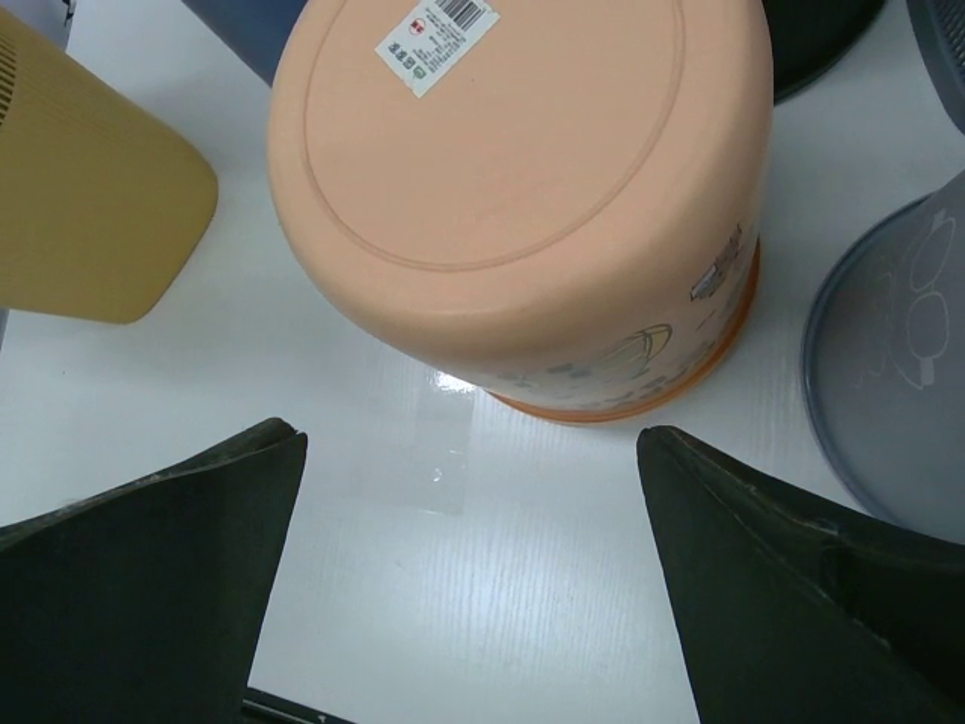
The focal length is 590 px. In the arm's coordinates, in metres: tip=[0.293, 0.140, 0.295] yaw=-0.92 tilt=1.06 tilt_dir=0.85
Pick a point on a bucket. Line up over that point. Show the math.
Bucket: pixel (513, 181)
Where the gripper would land: (614, 442)
Gap right in the picture ≈ -0.001 m
Gap up in the picture ≈ 0.088 m
Picture right, in the arm's axes = (cos(yaw), sin(yaw)) = (cos(-0.92), sin(-0.92)) = (0.606, -0.796)
Picture up, in the arm's axes = (-sin(yaw), cos(yaw)) = (0.796, 0.606)
Move = gap right · picture right + gap up · picture up = -0.001 · (0.606, -0.796) + 0.088 · (0.796, 0.606) = (0.069, 0.054) m
Goal = tip + move = (0.293, 0.140) + (0.069, 0.054) = (0.362, 0.194) m
Distance to move = √(0.069² + 0.054²) = 0.088 m
Already lined up (within 0.02 m)? 0.088 ≥ 0.02, so no
